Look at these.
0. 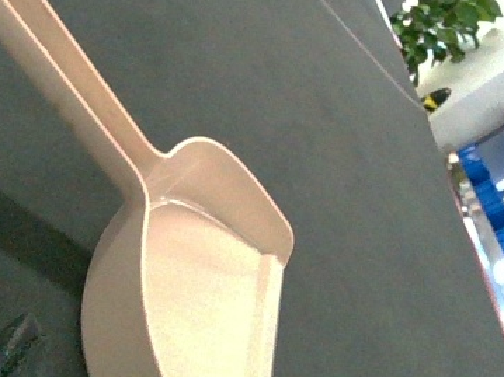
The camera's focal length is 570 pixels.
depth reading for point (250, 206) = 42.4 centimeters
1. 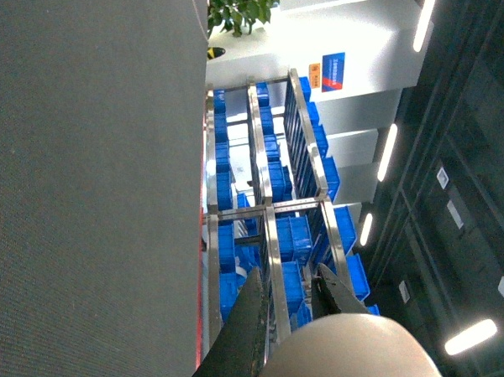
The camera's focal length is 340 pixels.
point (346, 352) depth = 6.8 centimeters
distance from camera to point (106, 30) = 43.6 centimeters
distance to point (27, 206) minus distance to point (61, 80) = -6.8 centimeters
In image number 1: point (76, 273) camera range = 29.9 centimeters
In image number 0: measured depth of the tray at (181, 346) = 33.4 centimeters
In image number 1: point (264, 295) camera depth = 9.4 centimeters
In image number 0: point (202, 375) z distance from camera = 33.6 centimeters
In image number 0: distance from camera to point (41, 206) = 31.3 centimeters
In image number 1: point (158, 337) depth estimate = 46.6 centimeters
